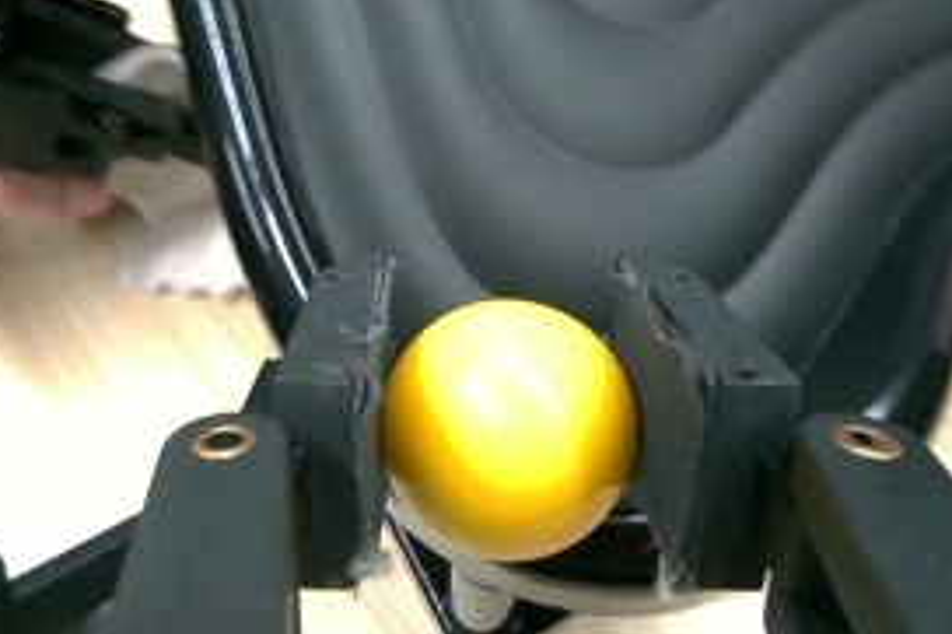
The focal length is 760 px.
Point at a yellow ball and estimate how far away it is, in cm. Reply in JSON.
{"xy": [505, 408], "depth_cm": 8.6}
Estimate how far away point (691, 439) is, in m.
0.08
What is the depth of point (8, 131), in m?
0.20
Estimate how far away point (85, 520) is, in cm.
22.3
